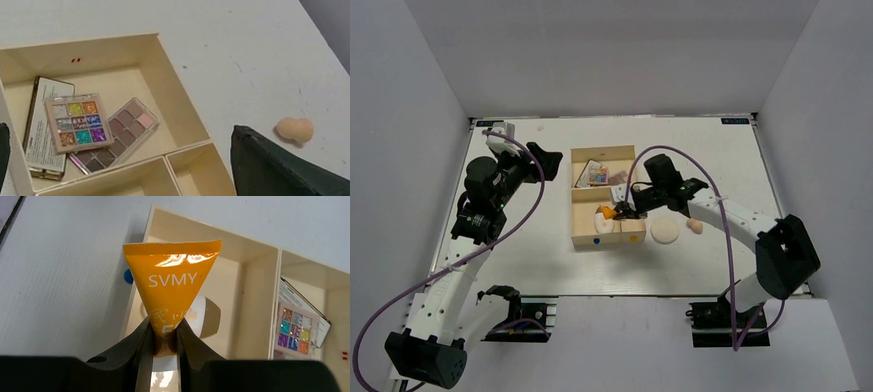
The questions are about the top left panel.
Aligning the TCP with the flat white box seen at [44, 137] requires a shift to the left.
From the fingertips, the distance to the brownish palette seen at [128, 128] comes to three hundred seventy-six millimetres.
The multicoloured palette seen at [79, 122] is located three hundred forty-four millimetres from the end effector's fingertips.
From the viewpoint of this photo, the flat white box seen at [44, 137] is four hundred sixty-six millimetres away.
